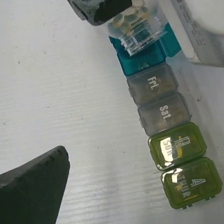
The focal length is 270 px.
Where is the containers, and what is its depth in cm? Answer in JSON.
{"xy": [167, 127], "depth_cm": 21.2}
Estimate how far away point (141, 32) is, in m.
0.21
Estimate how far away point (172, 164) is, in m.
0.20
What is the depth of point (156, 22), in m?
0.21
